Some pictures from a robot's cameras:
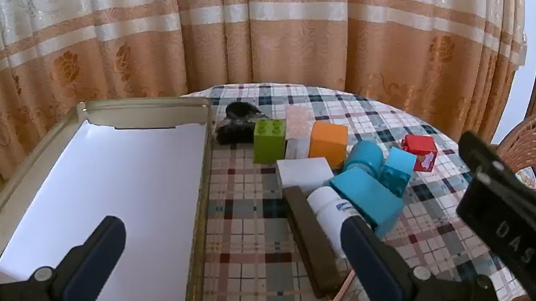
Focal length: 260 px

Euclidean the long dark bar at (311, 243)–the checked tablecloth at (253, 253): 4.9 cm
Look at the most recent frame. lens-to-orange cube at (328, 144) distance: 25.5 cm
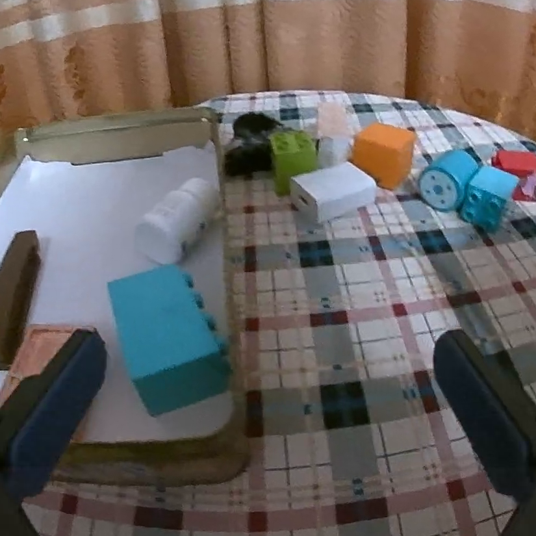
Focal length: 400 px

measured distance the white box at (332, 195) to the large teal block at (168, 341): 15.8 cm
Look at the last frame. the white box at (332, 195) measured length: 6.0 cm
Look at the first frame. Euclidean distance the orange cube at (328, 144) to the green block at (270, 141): 6.2 cm
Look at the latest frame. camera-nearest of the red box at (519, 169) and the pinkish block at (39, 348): the pinkish block
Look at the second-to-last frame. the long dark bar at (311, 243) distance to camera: 17.2 cm
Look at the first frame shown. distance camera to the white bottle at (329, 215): 18.1 cm
